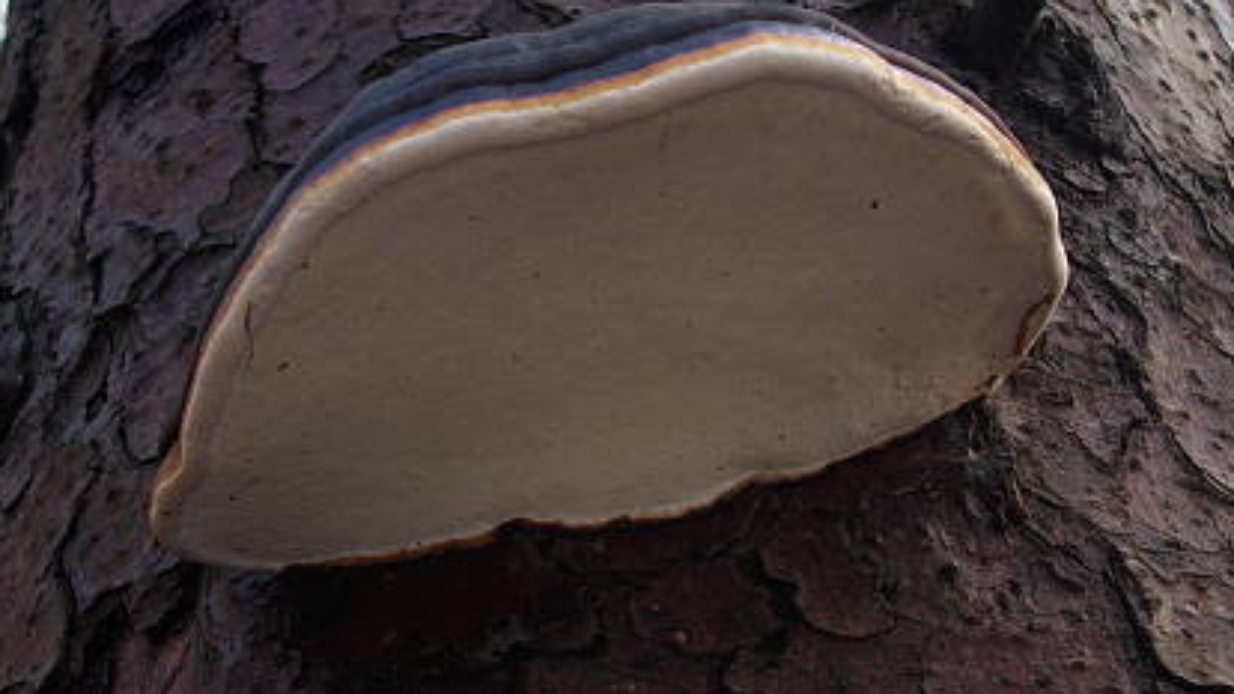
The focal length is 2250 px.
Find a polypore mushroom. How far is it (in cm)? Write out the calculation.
Pixel: (609, 284)
Opposite edges: (189, 409), (1029, 168)
Apparent size = sqrt((1029 - 189)^2 + (409 - 168)^2) = 874 px
Physical size ≈ 18.4 cm
Depth = focal length * physical size / apparent size = 2250 * 18.4 / 874 = 47.4 cm
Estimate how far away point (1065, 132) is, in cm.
55.1
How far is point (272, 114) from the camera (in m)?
0.561
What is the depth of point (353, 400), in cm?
48.2
